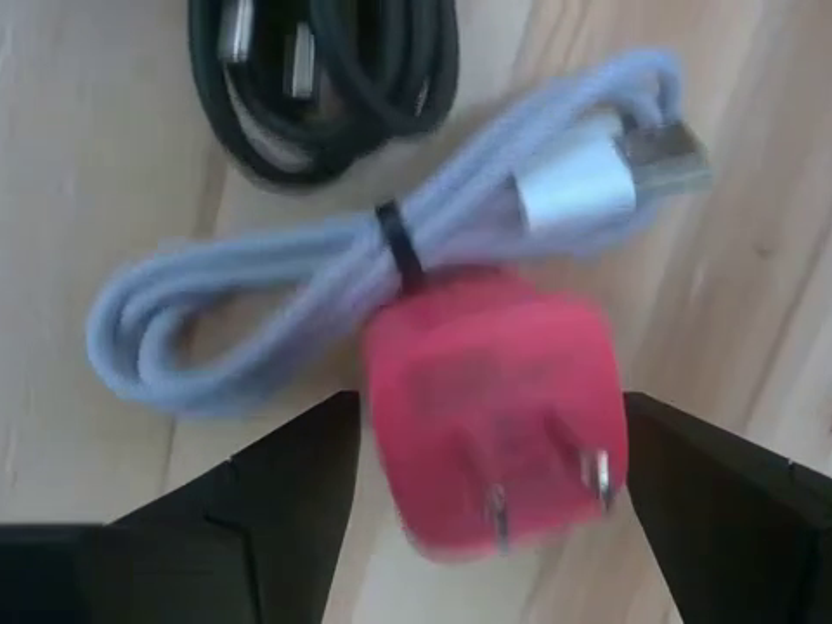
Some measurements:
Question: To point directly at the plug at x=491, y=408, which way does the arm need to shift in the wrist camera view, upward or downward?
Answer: up

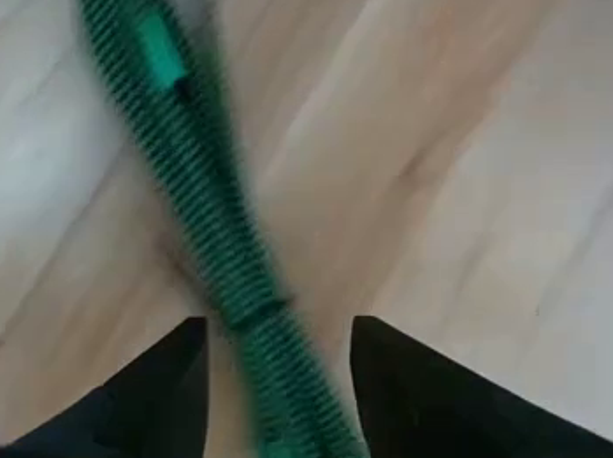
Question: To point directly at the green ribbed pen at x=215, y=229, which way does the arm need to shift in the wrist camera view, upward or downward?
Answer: up

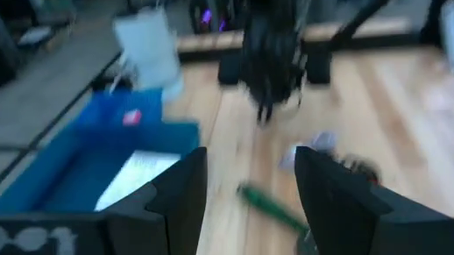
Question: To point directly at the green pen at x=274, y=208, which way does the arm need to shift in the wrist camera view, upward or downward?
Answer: down

